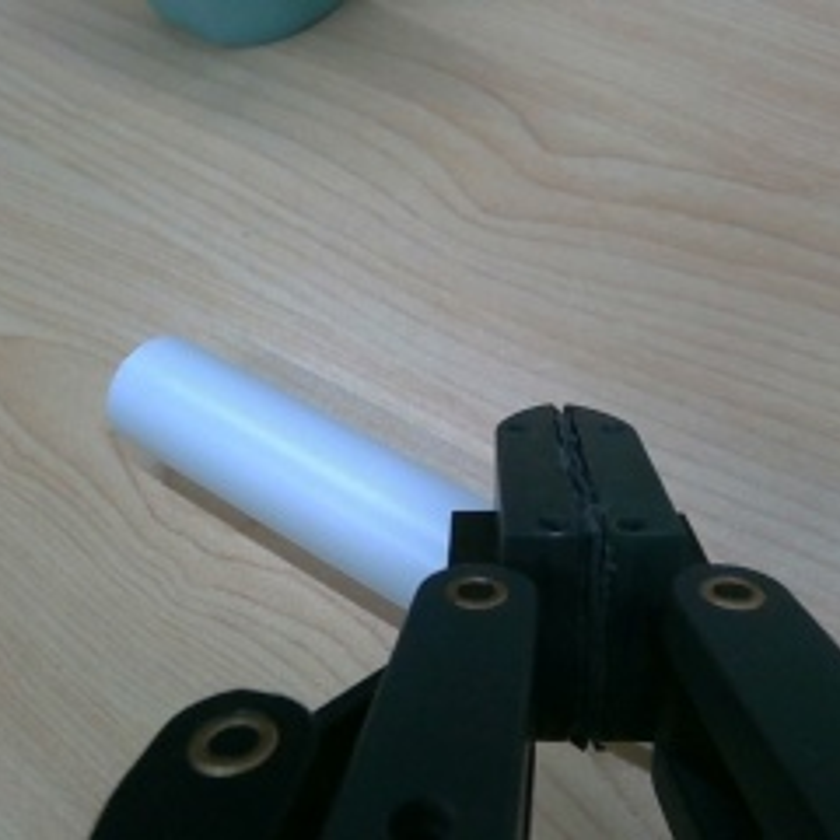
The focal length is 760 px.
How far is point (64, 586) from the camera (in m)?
0.160
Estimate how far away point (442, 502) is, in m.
0.141
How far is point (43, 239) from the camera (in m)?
0.205
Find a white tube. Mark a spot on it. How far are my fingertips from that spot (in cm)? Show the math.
Where the fingertips would meet: pixel (556, 463), depth ≈ 11.2 cm
White tube: pixel (271, 463), depth ≈ 14.8 cm
Ahead = object depth − fingertip depth = 14.8 − 11.2 = 3.6 cm
Right of the fingertips ≈ -5.2 cm
Down from the fingertips ≈ 0.2 cm
Total distance = √(ahead² + right² + down²) = √(3.6² + (-5.2)² + 0.2²) = 6.3 cm
